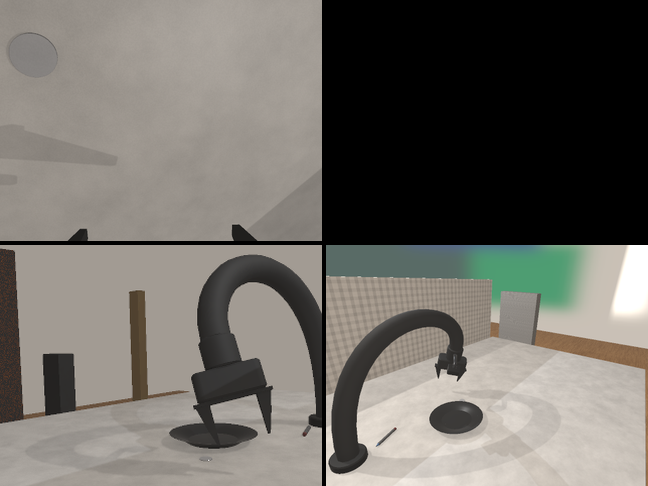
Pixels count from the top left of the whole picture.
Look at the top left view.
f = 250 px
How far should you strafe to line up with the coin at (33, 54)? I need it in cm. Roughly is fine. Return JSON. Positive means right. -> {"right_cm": -7}
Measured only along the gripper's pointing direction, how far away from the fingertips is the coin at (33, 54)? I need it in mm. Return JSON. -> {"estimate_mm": 19}
